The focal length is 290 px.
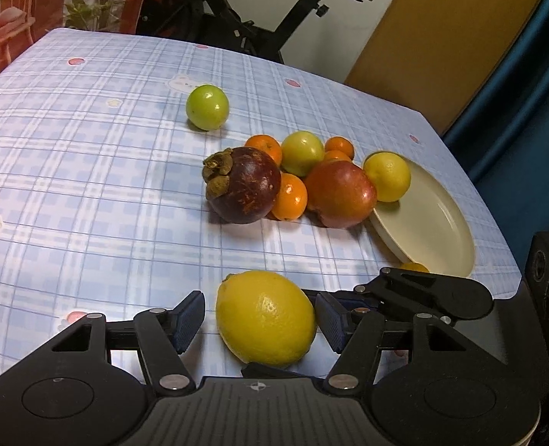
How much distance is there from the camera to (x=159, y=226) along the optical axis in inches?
7.74

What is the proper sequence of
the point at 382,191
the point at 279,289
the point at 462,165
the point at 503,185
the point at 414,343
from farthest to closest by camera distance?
the point at 462,165
the point at 503,185
the point at 382,191
the point at 279,289
the point at 414,343

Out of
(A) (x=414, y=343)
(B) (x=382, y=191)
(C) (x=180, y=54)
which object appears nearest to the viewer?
(A) (x=414, y=343)

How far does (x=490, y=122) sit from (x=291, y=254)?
692 mm

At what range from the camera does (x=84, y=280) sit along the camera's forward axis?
0.498 ft

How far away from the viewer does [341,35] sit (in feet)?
3.416

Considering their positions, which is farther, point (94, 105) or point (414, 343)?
point (94, 105)

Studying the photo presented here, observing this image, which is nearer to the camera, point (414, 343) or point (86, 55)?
point (414, 343)

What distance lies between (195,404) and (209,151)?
0.241 m

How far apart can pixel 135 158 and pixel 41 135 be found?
0.358 feet

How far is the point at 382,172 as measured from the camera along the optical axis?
272 millimetres

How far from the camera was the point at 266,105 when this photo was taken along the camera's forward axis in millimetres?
352

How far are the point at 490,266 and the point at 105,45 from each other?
27.43 inches

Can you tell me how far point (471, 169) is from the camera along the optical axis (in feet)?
1.969

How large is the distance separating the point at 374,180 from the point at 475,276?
20.8 cm

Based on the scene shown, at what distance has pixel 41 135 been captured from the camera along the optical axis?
198 millimetres

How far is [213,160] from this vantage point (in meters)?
0.181

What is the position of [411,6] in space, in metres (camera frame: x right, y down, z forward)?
(0.324, -0.500, 0.465)

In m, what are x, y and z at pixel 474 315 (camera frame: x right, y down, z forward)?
(0.111, 0.050, 0.124)

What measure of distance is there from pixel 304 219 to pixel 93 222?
0.571 feet

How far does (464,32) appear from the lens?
44.9 centimetres

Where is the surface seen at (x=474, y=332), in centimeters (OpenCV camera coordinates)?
(10.6, 5.7, 11.5)

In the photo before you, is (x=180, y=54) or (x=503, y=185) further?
(x=503, y=185)
